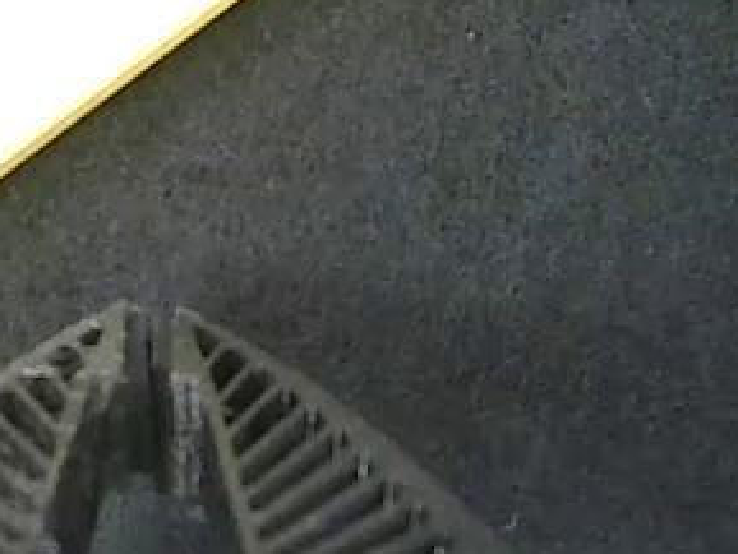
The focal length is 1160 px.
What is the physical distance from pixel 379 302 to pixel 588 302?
25 millimetres

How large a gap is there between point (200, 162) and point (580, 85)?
0.156ft

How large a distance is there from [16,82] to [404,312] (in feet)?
0.174

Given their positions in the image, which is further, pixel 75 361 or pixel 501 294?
pixel 501 294

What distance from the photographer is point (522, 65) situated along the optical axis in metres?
0.144

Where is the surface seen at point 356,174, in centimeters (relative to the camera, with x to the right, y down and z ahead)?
(-0.1, -1.2, 14.0)

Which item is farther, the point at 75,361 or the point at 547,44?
the point at 547,44

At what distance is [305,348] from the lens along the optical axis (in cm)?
13.9

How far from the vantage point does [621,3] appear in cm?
14.6

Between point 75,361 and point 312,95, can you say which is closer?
point 75,361

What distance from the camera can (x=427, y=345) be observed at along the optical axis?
0.142 m

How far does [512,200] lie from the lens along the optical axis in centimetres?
14.4

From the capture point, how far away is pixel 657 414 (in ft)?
0.481

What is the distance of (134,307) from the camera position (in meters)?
0.134

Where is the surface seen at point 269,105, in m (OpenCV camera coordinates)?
(-0.012, -0.021, 0.138)

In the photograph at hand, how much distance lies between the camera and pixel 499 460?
14.3 cm

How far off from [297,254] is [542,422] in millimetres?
36

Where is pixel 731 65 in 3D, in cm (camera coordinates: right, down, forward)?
(4.4, -2.6, 14.9)

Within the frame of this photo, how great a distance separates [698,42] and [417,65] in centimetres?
3.5

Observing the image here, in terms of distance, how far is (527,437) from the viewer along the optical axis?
0.472 ft
